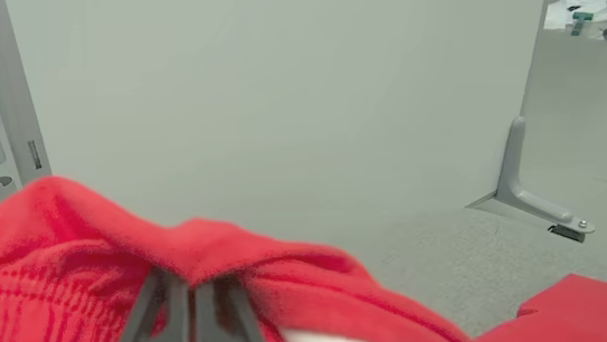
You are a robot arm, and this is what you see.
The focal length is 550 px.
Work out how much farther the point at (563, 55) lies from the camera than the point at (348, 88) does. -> Approx. 156.6 centimeters.
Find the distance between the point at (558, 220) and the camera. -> Approx. 126.1 centimeters.
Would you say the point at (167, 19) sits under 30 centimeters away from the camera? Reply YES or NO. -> NO.
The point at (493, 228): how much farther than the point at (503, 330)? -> Approx. 22.0 centimeters.
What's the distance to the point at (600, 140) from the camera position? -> Approx. 182.6 centimeters.
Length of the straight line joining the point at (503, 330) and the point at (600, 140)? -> Approx. 155.0 centimeters.
